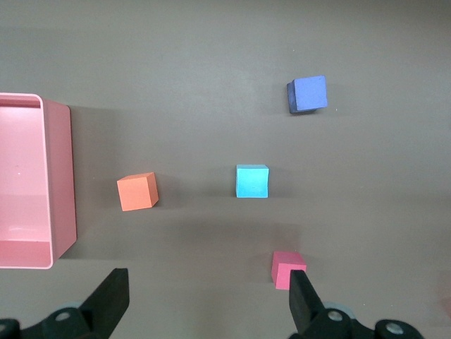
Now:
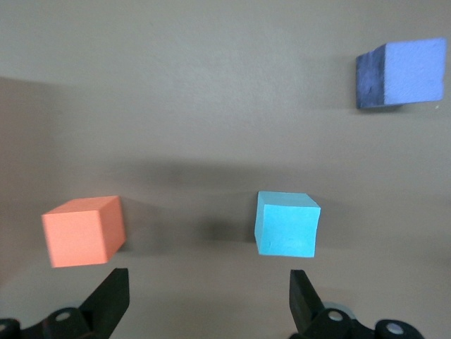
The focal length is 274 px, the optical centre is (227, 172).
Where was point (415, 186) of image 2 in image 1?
[329, 156]
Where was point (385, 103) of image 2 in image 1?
[298, 110]
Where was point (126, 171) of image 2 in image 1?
[158, 157]
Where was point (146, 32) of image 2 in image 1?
[167, 77]
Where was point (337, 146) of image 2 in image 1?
[280, 135]
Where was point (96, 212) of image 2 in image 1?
[145, 178]
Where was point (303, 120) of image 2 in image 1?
[259, 121]
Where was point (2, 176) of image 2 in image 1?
[85, 164]
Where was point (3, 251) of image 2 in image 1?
[86, 210]
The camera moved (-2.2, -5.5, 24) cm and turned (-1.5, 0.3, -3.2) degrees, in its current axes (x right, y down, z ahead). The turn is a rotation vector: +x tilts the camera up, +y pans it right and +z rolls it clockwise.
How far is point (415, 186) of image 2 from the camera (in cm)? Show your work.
Same point in image 1: (329, 156)
Lens distortion: small
With the camera's turn undone = (329, 156) rotated by (1.5, -0.3, 3.2) degrees = (328, 155)
Shift in x = 328 - 415 = -87 px
Pixels from centre = 328 - 227 = 101 px
Depth = (focal length · move right - pixels from centre · move ahead) / shift = (274 · (-2.2) - 101 · 24) / (-87) = (-602.8 - 2424) / (-87) = -3026.8 / (-87) = 34.8 cm
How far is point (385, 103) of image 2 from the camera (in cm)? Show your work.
Same point in image 1: (298, 110)
Lens distortion: small
With the camera's turn undone = (298, 110) rotated by (1.5, -0.3, 3.2) degrees = (300, 107)
Shift in x = 300 - 385 = -85 px
Pixels from centre = 300 - 227 = 73 px
Depth = (focal length · move right - pixels from centre · move ahead) / shift = (274 · (-2.2) - 73 · 24) / (-85) = (-602.8 - 1752) / (-85) = -2354.8 / (-85) = 27.7 cm
